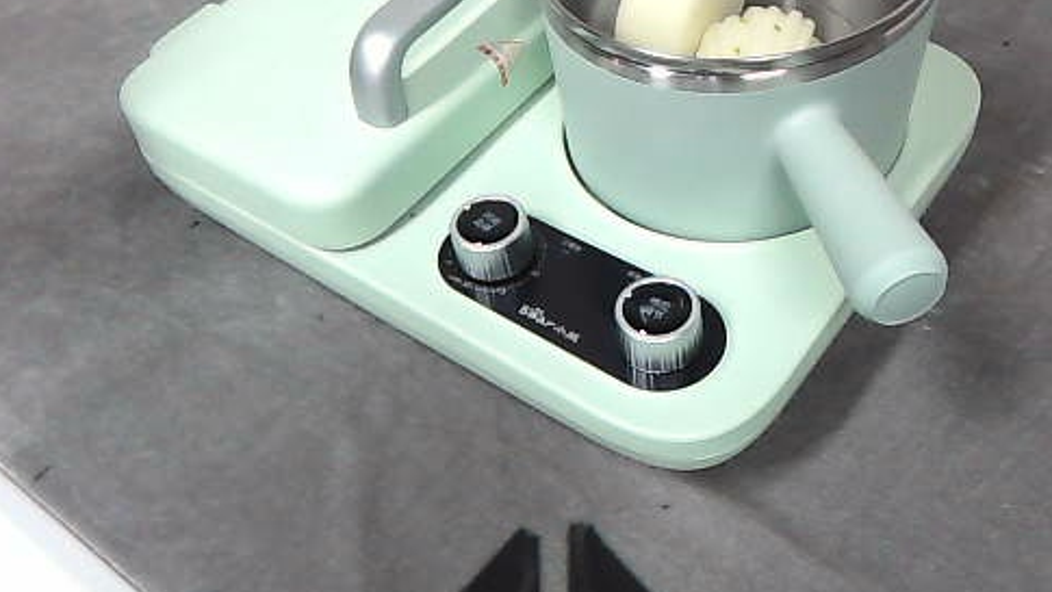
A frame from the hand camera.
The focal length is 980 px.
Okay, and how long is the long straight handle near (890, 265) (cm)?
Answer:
approximately 8.6 cm
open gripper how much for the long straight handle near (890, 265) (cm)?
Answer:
approximately 2.7 cm
